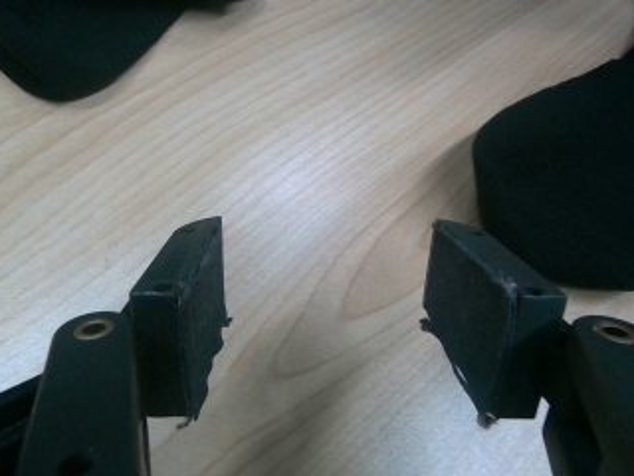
Q: Check whether the distance from the camera to the flat sock seen at (591, 179) exceeds 5 inches.
A: Yes.
Q: the surface at (583, 350) further than 4.5 inches from cam
A: No.
Q: Which one is more in the foreground, the surface at (409, 284) or the folded sock seen at (68, 44)?
A: The surface at (409, 284).
Q: Of the surface at (601, 177) and the surface at (96, 290), which one is farther from the camera?
A: The surface at (601, 177).
